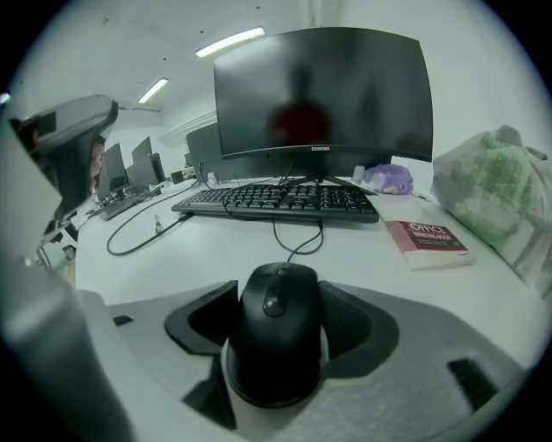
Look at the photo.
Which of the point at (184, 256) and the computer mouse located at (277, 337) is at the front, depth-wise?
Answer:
The computer mouse located at (277, 337)
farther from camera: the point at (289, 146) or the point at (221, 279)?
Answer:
The point at (289, 146)
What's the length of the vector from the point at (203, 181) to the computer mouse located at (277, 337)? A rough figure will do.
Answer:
0.62 m
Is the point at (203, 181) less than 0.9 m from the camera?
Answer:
Yep
